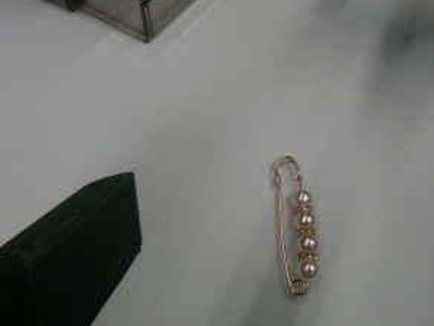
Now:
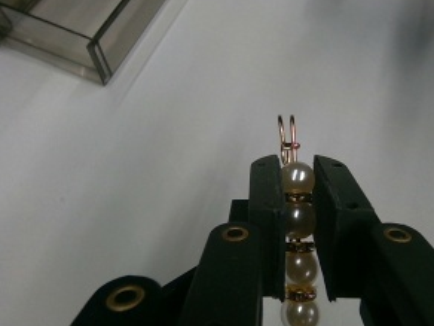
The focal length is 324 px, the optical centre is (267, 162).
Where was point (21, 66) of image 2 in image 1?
[89, 24]
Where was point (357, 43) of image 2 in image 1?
[350, 37]
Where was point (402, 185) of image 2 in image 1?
[371, 140]
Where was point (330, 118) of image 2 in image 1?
[319, 86]
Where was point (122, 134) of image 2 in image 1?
[154, 76]
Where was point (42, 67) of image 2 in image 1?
[104, 27]
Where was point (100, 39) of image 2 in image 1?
[150, 3]
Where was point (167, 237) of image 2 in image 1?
[175, 148]
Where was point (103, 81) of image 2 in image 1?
[146, 39]
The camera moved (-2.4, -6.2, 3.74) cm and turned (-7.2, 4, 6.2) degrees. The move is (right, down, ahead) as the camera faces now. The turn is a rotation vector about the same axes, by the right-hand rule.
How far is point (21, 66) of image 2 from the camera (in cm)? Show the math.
Match in image 1: (89, 24)
Lens distortion: small
With the camera's turn undone = (89, 24) rotated by (7.2, -4, -6.2) degrees = (28, -11)
Parallax in y = -11 − 66 = -77 px
Pixels from centre = -11 − 162 = -173 px
Depth = (focal length × move down − pixels from centre × move ahead) ÷ parallax = (324 × (-6.2) − (-173) × 3.74) ÷ (-77) = (-2008.8 − (-647.02)) ÷ (-77) = -1361.78 ÷ (-77) = 17.7 cm
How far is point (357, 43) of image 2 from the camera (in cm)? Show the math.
Match in image 1: (350, 37)
Lens distortion: small
With the camera's turn undone = (350, 37) rotated by (7.2, -4, -6.2) degrees = (314, -18)
Parallax in y = -18 − 43 = -61 px
Pixels from centre = -18 − 162 = -180 px
Depth = (focal length × move down − pixels from centre × move ahead) ÷ parallax = (324 × (-6.2) − (-180) × 3.74) ÷ (-61) = (-2008.8 − (-673.2)) ÷ (-61) = -1335.6 ÷ (-61) = 21.9 cm
